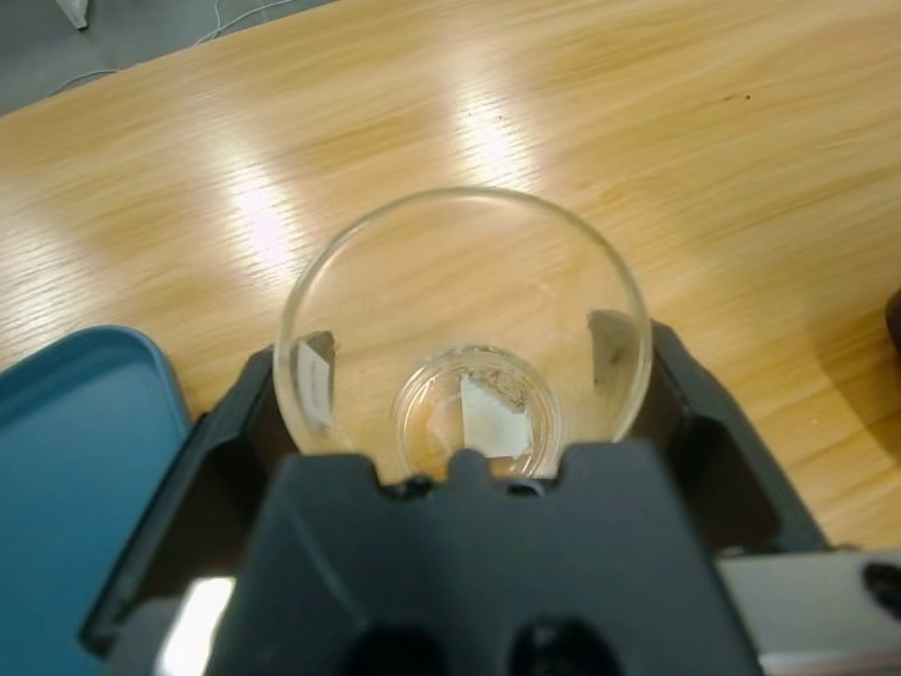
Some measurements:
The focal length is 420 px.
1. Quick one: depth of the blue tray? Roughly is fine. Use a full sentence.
In this image, the depth of the blue tray is roughly 16 cm.
